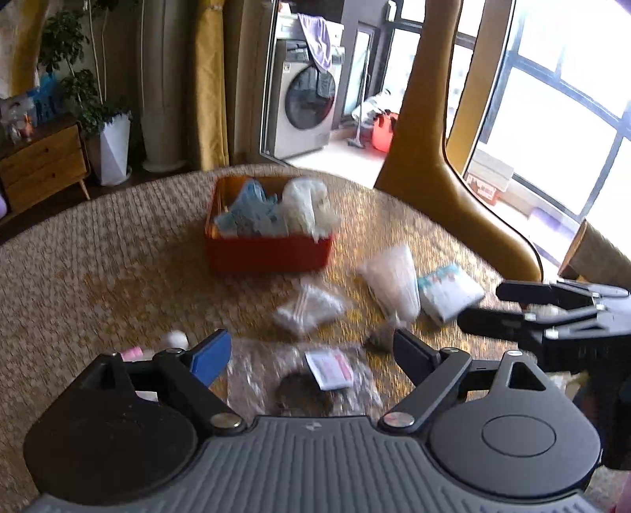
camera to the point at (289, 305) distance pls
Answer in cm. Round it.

Around 36 centimeters.

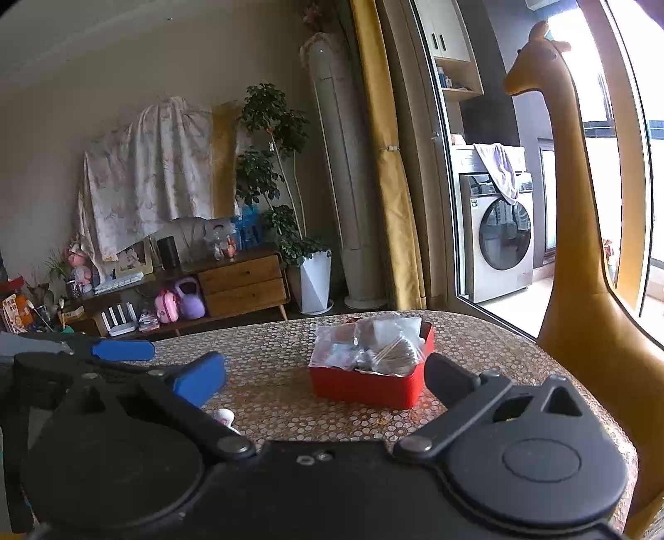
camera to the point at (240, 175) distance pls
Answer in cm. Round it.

Around 175 centimeters.

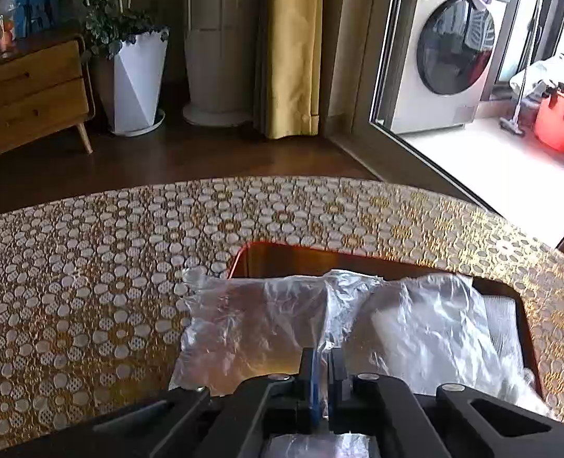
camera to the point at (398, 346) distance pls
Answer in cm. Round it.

Around 15 centimeters.

